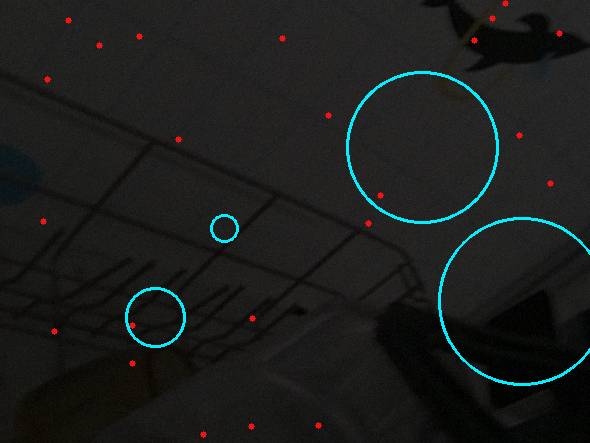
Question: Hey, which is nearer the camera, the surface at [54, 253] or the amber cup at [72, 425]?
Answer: the amber cup at [72, 425]

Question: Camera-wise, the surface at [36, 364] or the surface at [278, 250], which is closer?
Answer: the surface at [36, 364]

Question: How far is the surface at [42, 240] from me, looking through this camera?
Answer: 0.591 m

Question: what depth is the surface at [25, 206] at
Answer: 0.571 m

